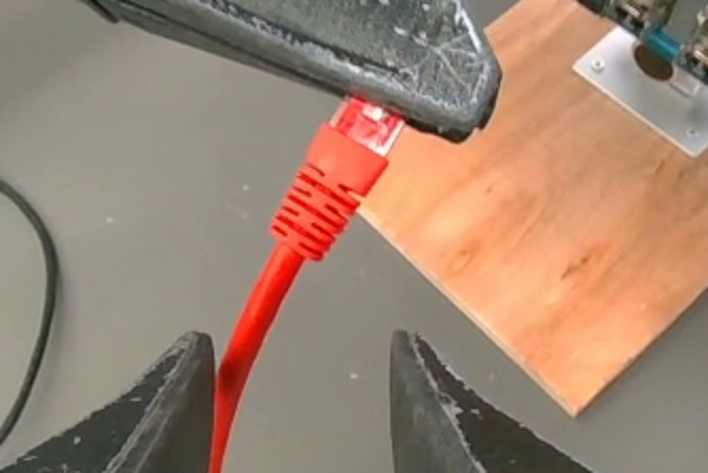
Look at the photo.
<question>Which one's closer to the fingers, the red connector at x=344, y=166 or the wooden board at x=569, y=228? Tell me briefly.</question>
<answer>The nearer one: the red connector.</answer>
